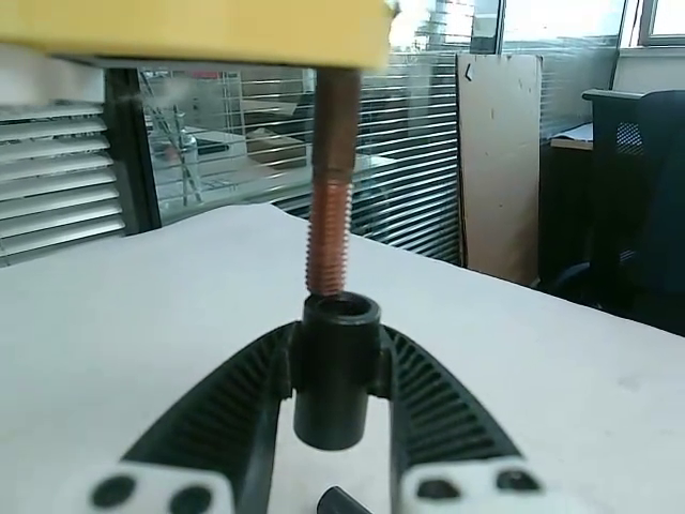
Input: From point (661, 111), how far is the black sleeve at (334, 391)? Roughly is fine. Tell me briefly.
Output: Around 62 centimetres, point to point.
Input: Camera-to-black sleeve at (334, 391) range? Roughly is fine. Tell me briefly.
Output: Depth: 12 centimetres.
Input: For this photo, is point (661, 111) or point (230, 232) closer to the camera? Tell me briefly.
Output: It looks like point (661, 111) is nearer.
Input: How far away does point (421, 326) sit from the point where this was shot? Roughly is fine. Tell me briefly.
Output: I'd say 46 centimetres.
Input: distance between point (47, 488) and point (421, 326)? Roughly is fine. Tell me briefly.
Output: Straight line: 31 centimetres.
Input: Depth to point (237, 195), please. Roughly is fine. Tell me briefly.
Output: I'd estimate 93 centimetres.
